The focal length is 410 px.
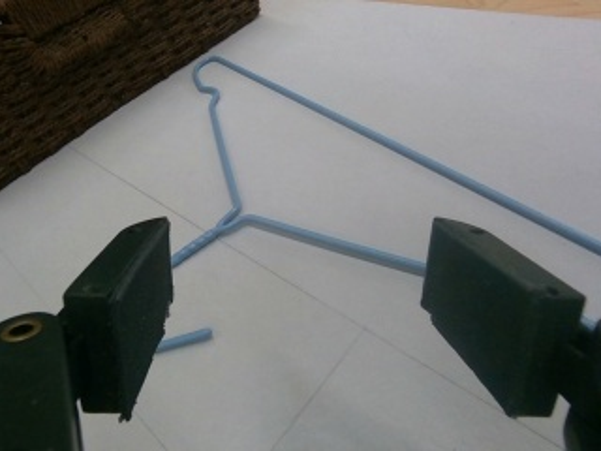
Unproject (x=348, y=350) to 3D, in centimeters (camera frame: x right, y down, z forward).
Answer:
(2.1, 5.4, 18.1)

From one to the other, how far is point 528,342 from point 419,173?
181 mm

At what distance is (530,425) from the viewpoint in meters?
0.15

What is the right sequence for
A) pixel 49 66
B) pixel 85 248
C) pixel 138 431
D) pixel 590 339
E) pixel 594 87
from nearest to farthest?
pixel 590 339, pixel 138 431, pixel 85 248, pixel 594 87, pixel 49 66

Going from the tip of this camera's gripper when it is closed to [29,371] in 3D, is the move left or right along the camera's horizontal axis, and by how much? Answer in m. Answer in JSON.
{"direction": "left", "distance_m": 0.036}

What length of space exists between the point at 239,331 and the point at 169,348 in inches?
1.38

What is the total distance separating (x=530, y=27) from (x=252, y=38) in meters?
0.24

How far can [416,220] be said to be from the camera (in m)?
0.22

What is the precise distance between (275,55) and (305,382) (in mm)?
296

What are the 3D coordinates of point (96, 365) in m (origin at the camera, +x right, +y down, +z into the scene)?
(-0.035, 0.024, 0.067)

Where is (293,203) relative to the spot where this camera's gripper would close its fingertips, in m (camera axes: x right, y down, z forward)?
(-0.002, -0.019, 0.132)

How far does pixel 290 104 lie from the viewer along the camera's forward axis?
1.032ft

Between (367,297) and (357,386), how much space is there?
4.2cm

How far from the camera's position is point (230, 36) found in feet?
1.35

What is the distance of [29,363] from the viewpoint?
0.179 ft

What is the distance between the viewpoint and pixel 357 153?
26.5cm

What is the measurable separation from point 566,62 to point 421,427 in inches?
10.35

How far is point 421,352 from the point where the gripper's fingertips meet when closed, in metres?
0.09

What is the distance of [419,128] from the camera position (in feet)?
0.89

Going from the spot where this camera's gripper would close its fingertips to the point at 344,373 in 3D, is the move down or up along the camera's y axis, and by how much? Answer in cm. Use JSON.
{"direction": "down", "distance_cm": 5.6}

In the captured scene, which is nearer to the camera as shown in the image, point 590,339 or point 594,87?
point 590,339

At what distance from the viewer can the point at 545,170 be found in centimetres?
23.1

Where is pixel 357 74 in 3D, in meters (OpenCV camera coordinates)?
(0.044, -0.119, 0.325)

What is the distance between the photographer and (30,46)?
0.919 feet

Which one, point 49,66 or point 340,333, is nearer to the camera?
point 340,333

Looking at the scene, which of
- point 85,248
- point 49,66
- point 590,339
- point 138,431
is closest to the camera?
point 590,339

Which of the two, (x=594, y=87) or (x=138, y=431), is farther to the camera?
(x=594, y=87)
